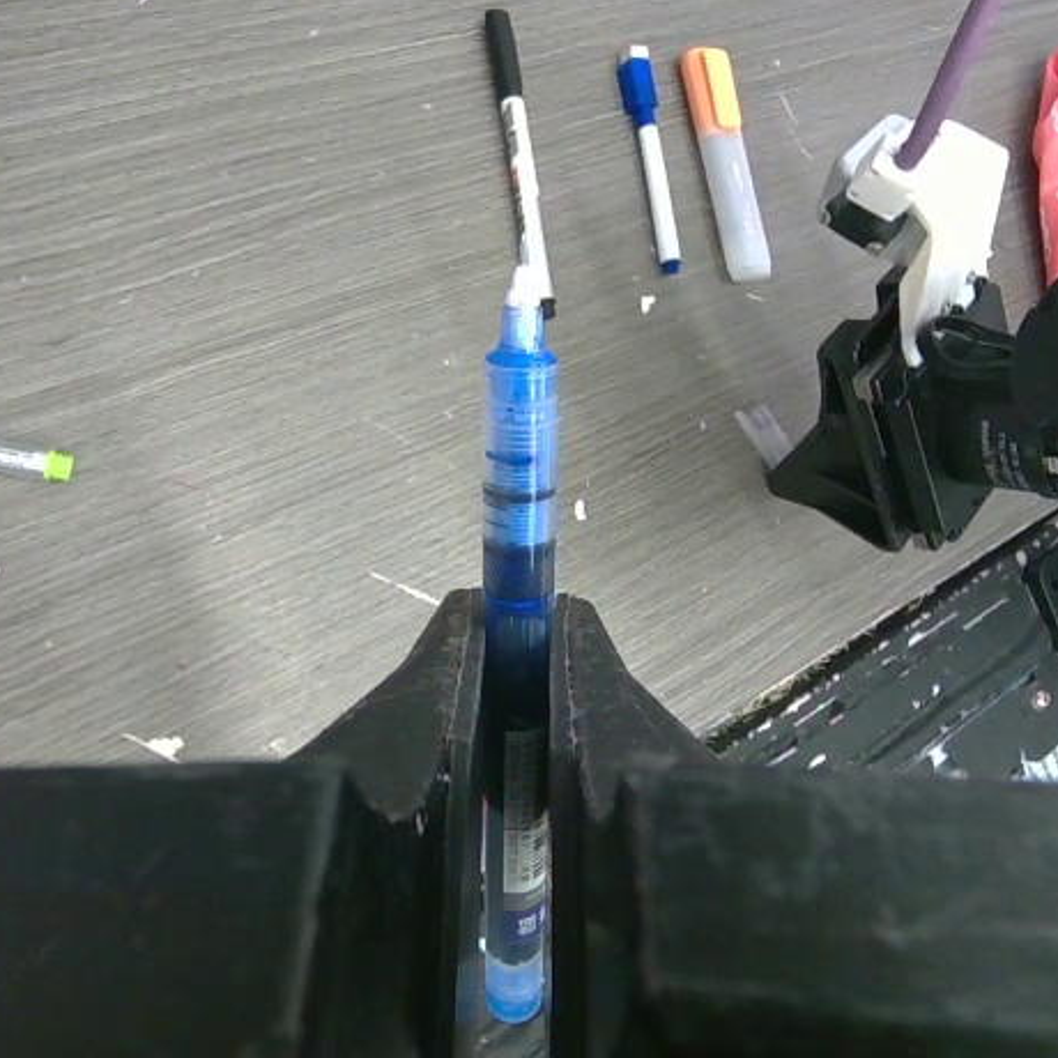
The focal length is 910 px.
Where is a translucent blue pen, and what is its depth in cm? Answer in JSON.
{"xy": [518, 484], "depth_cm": 11.2}
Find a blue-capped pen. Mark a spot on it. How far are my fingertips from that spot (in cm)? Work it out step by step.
Where the fingertips would meet: at (509, 612), depth ~ 14.9 cm
Blue-capped pen: at (638, 81), depth ~ 42.5 cm
Forward = object depth - fingertip depth = 42.5 - 14.9 = 27.6 cm
Right of the fingertips ~ 5.7 cm
Down from the fingertips ~ -22.0 cm
Straight-line distance = sqrt(forward**2 + right**2 + down**2) = sqrt(27.6**2 + 5.7**2 + (-22.0)**2) = 35.8 cm
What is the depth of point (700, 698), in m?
0.409
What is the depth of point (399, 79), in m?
0.386
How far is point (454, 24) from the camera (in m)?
0.401
